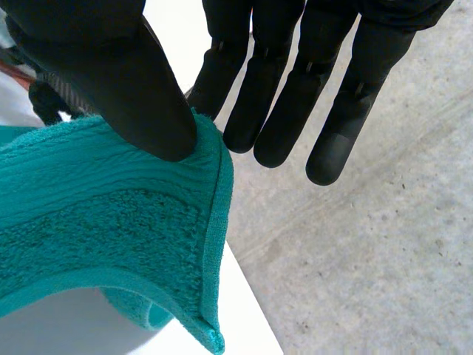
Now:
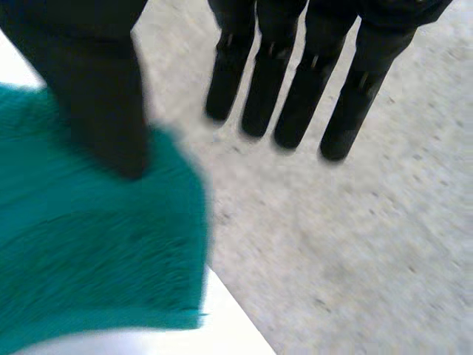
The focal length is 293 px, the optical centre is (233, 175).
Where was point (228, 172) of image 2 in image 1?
[311, 291]
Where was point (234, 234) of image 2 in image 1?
[312, 344]
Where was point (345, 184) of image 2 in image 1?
[411, 327]
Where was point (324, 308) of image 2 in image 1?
out of view
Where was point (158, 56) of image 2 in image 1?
[266, 187]
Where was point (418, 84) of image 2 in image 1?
out of view
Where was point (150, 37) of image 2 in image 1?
[262, 171]
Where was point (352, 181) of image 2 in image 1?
[417, 326]
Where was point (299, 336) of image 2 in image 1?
out of view
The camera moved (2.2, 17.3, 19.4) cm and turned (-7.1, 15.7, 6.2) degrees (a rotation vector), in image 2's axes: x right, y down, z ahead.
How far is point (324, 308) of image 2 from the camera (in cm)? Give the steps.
Same point in image 1: out of view, so can't triangulate
Estimated depth ≈ 45.4 cm
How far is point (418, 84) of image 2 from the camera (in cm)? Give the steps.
Same point in image 1: out of view, so can't triangulate
Estimated depth ≈ 45.1 cm
